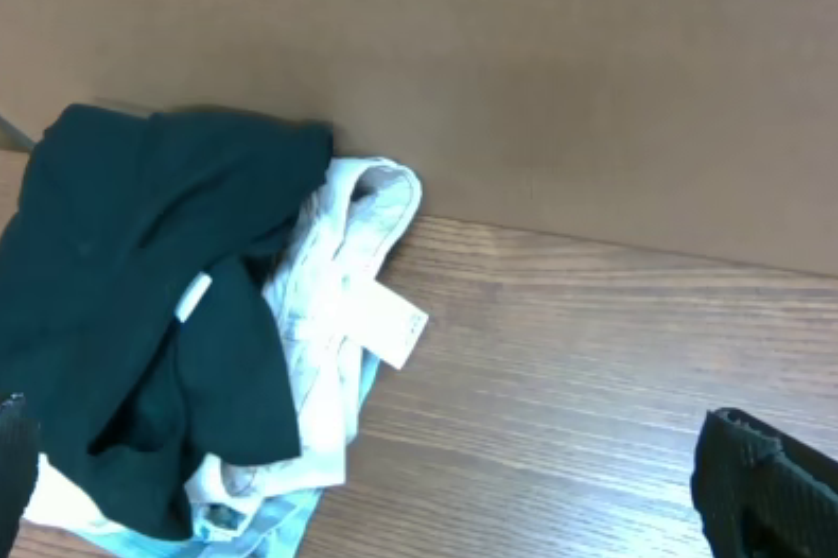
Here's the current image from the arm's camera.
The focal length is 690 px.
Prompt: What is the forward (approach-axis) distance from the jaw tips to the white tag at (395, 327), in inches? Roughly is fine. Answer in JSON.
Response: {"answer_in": 11}

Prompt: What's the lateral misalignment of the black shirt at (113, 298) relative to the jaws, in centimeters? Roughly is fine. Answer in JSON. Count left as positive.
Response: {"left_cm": 14}

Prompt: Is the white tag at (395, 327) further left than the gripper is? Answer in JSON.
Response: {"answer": false}

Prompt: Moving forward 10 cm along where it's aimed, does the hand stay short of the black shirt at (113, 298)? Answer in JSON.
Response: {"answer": true}

